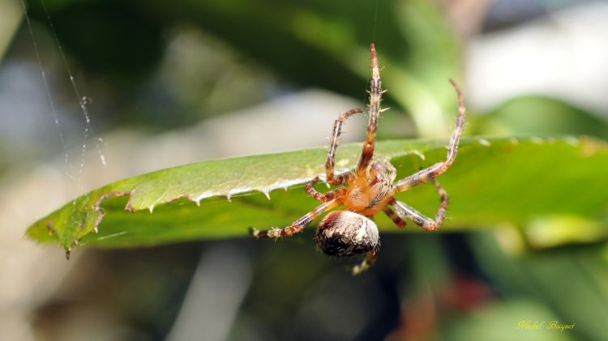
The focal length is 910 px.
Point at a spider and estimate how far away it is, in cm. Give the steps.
Position in the image: (368, 189)
Endpoints: (321, 249), (452, 81)
Span in the image = √((452 − 321)² + (249 − 81)²) = 213 px
Physical span ≈ 1.9 cm
Depth = focal length × physical span / span in the image = 910 × 1.9 / 213 = 8.1 cm
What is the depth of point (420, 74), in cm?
9.8
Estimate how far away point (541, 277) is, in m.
0.104
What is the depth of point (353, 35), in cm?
9.5
